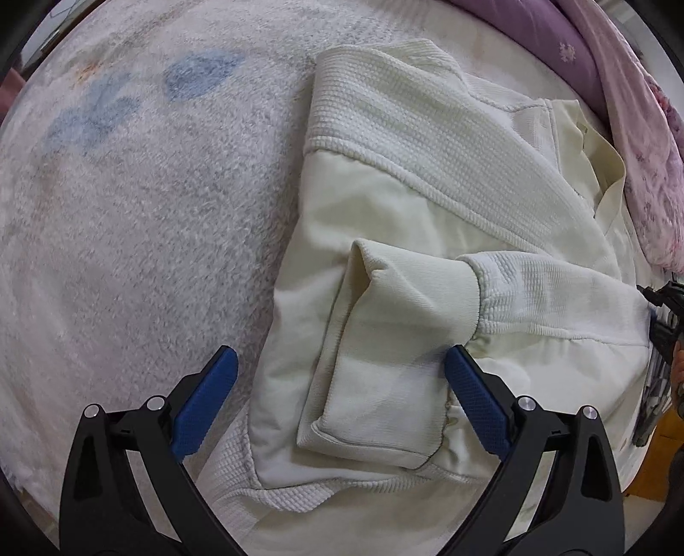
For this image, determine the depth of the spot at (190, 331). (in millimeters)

127 mm

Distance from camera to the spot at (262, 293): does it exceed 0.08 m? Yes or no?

Yes

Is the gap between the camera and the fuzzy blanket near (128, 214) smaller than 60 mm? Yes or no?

No

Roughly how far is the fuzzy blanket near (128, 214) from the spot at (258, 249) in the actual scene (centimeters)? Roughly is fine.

9 cm

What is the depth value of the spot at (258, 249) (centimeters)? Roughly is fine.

14 cm

